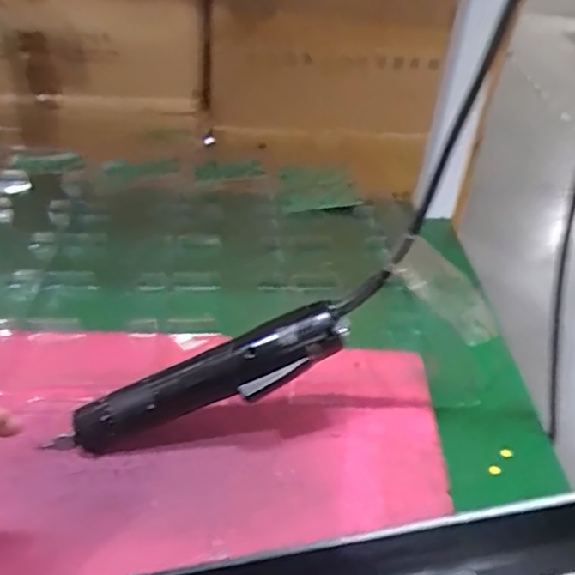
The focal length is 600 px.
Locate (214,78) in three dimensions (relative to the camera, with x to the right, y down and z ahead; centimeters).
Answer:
(-12.2, -34.8, 100.2)

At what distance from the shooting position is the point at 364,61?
3.457 ft

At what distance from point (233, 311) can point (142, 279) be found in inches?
3.61

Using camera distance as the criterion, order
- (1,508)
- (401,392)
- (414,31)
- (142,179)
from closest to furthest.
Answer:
(1,508) < (401,392) < (142,179) < (414,31)

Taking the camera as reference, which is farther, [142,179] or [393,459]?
[142,179]

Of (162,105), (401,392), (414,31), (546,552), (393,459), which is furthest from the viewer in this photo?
(162,105)

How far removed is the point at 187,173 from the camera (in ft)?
2.515

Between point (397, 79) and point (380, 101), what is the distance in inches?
2.25

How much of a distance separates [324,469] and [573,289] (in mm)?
2291

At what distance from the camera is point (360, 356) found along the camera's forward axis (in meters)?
0.528

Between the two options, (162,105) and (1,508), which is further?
(162,105)

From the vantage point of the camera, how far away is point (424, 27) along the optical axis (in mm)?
1044

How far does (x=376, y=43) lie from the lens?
3.412 feet

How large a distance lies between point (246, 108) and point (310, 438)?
0.780 metres

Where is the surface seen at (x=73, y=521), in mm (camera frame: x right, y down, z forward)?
(-137, 150, 390)

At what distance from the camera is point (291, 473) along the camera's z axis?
426 mm

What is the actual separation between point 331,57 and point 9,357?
0.755 metres

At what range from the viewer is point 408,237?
38.9cm

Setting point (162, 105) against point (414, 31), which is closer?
point (414, 31)

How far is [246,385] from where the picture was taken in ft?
1.344

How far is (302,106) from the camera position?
1.112 m

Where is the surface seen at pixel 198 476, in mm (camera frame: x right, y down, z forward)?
(-62, 132, 422)

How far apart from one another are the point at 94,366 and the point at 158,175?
13.44 inches
